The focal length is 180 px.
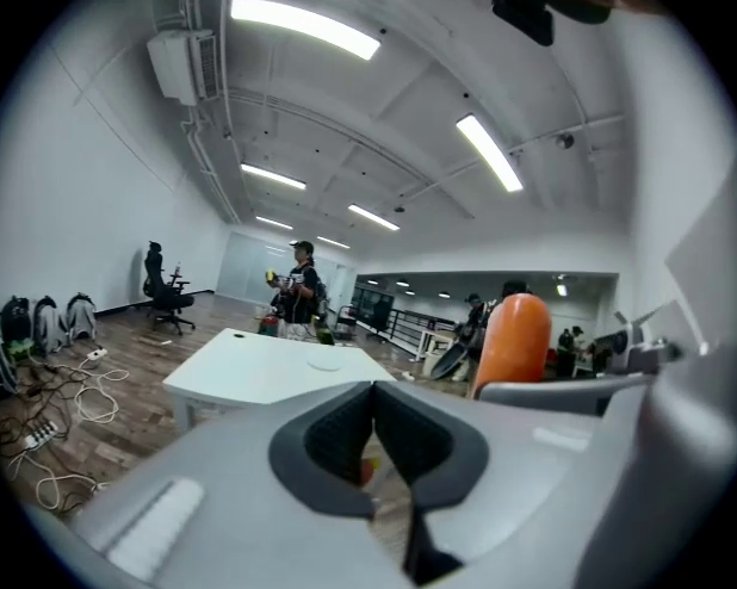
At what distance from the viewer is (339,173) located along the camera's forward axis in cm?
324.4

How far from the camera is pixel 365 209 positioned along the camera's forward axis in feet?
10.790

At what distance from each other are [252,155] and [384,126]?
281.3 centimetres

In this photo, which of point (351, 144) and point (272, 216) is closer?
point (351, 144)

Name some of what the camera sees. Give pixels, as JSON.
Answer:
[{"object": "carrot", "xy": [513, 338]}]

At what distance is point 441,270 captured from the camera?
3.857 metres

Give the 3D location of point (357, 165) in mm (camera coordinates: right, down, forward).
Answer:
(-209, -2415, 2916)

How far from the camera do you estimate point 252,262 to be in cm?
481.9

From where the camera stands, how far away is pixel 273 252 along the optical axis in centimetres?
505.5

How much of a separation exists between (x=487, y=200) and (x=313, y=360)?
3806 millimetres

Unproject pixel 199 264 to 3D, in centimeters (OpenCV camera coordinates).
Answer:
(-422.0, -74.8, 348.9)

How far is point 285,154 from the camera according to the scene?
2759 millimetres

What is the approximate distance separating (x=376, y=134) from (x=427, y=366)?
369.9 centimetres

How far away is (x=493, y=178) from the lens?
2.235 m

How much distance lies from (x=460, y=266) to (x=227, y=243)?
20.778ft

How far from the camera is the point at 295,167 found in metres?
3.155

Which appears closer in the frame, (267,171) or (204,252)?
(267,171)

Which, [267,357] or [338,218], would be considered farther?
[338,218]
